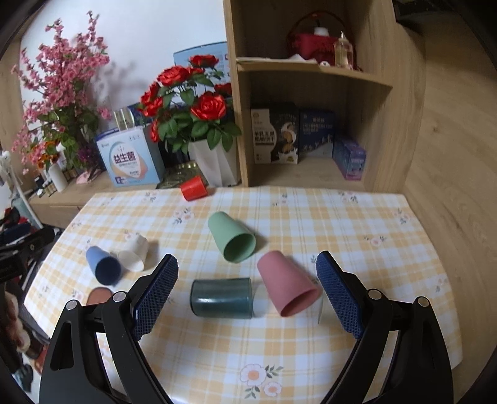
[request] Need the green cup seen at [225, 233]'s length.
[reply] 114 mm
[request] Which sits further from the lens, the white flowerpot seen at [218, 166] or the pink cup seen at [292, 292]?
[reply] the white flowerpot
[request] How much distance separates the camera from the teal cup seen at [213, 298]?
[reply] 250 mm
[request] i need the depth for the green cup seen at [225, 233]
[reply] 348 mm
